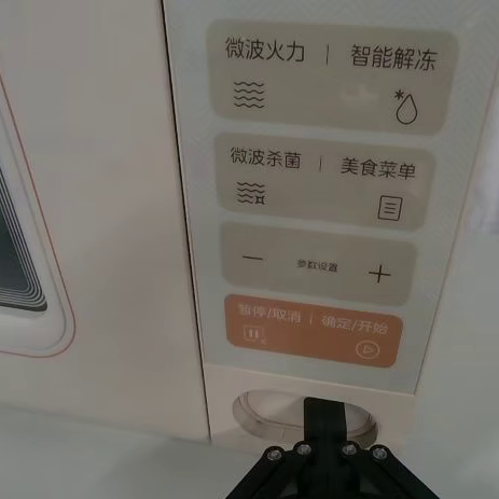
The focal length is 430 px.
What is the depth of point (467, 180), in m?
0.108
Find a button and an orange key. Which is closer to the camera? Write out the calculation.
Button: pixel (264, 410), depth: about 16.8 cm
Orange key: pixel (313, 332), depth: about 14.2 cm
Compare the depths: 14.2 < 16.8
Closer to the camera: orange key
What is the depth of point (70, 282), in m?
0.152
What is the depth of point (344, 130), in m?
0.106
